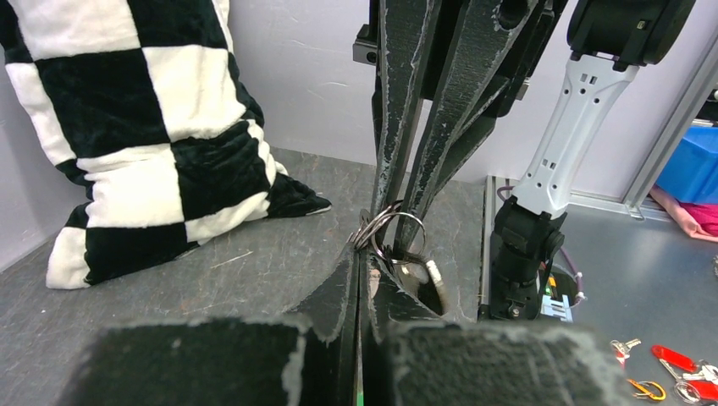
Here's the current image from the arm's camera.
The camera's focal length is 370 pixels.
Input: What's the distance from my viewpoint to the point at (47, 222) (mm)? Answer in JSON.
Output: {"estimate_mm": 632}
Input: Need the farther of the point at (543, 94) and the point at (160, 84) from the camera. Answer in JSON.
Output: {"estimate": "point at (543, 94)"}
Input: Camera-to-point at (455, 284) range (mm)? Answer in JSON.
Output: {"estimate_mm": 571}
